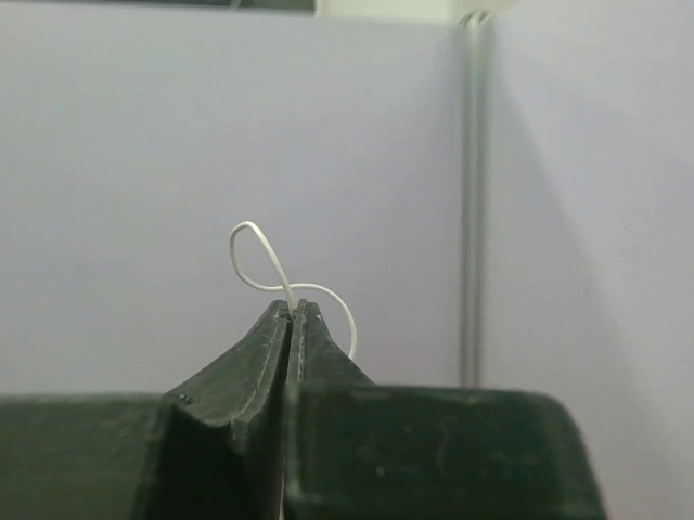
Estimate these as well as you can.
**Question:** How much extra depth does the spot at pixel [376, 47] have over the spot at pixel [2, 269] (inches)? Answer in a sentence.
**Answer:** How much farther the spot at pixel [376, 47] is than the spot at pixel [2, 269] from the camera: 5.9 inches.

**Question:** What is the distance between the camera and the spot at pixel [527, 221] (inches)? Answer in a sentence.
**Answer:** Seen from the camera, the spot at pixel [527, 221] lies at a depth of 27.3 inches.

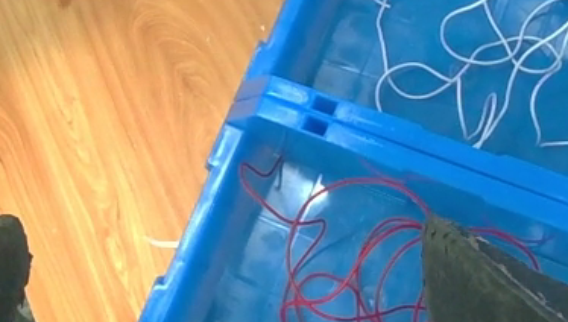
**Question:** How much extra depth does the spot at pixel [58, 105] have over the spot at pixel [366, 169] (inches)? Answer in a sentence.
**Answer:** How much farther the spot at pixel [58, 105] is than the spot at pixel [366, 169] from the camera: 5.4 inches.

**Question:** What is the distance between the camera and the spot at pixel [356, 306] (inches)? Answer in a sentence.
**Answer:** Seen from the camera, the spot at pixel [356, 306] lies at a depth of 15.7 inches.

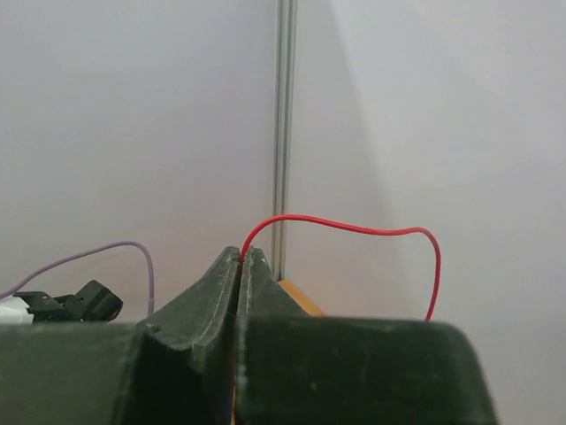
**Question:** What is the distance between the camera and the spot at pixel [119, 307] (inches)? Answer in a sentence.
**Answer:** Seen from the camera, the spot at pixel [119, 307] lies at a depth of 24.9 inches.

